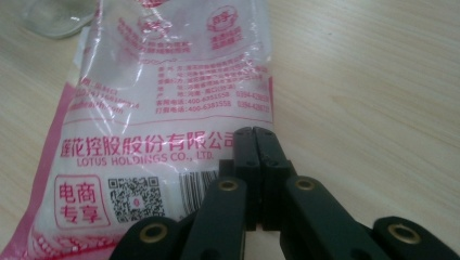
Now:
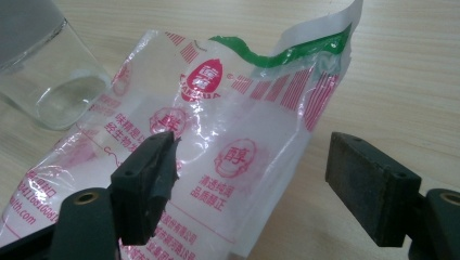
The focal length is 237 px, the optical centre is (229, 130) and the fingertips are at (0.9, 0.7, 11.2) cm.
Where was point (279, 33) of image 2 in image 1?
out of view
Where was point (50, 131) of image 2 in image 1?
[40, 37]
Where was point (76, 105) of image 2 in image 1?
[67, 19]
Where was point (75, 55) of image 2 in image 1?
out of view
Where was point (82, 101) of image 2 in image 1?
[70, 18]
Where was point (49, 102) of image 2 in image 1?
[37, 8]
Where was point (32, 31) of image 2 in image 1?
out of view
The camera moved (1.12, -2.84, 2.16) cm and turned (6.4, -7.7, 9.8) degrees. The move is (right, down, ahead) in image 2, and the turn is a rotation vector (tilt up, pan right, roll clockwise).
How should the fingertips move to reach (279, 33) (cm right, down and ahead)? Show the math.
Match in image 1: out of view, so can't triangulate
Depth by eye ≈ 23.4 cm
Right of the camera = (x − centre x) × depth / focal length = (279 − 229) × 23.4 / 237 = 4.9 cm
Down from the camera = (y − centre y) × depth / focal length = (33 − 130) × 23.4 / 237 = -9.6 cm
Offset = (right, down, depth) − fingertips = (4.9, -9.6, 23.4) − (0.9, 0.7, 11.2) = (4.0, -10.3, 12.2) cm
Is that point where the fingertips would close? no
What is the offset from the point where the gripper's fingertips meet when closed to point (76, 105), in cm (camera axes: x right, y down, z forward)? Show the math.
Match in image 1: (67, 19)
Lens distortion: small
Without the rotation = (67, 19) rotated by (-6.4, 7.7, -9.8) degrees = (103, 80)
Parallax in x = 103 − 76 = 27 px
Pixels from centre = 103 − 229 = -126 px
Depth = (focal length × move right − pixels from centre × move ahead) / parallax = (237 × 1.12 − (-126) × 2.16) / 27 = (265.44 − (-272.16)) / 27 = 537.6 / 27 = 19.9 cm
Right of the camera ≈ -13.0 cm
Down from the camera ≈ -2.1 cm
Offset = (right, down, depth) − fingertips = (-13.0, -2.1, 19.9) − (0.9, 0.7, 11.2) = (-13.9, -2.8, 8.7) cm
Is that point where the fingertips would close? no
